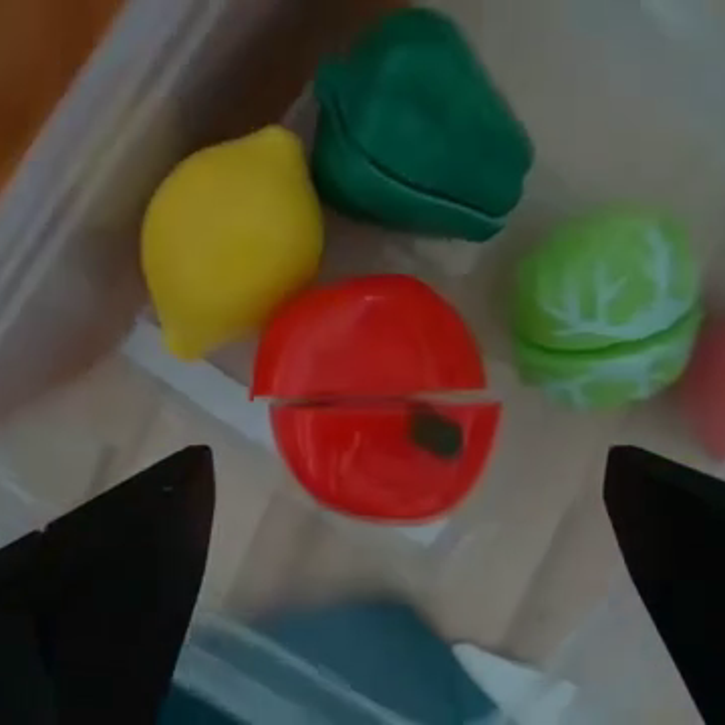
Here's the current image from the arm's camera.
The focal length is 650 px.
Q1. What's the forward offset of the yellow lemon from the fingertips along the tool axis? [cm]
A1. roughly 5.1 centimetres

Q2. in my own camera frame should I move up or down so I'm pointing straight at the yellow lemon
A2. up

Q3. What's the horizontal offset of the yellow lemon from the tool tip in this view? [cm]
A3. 3.8 centimetres left

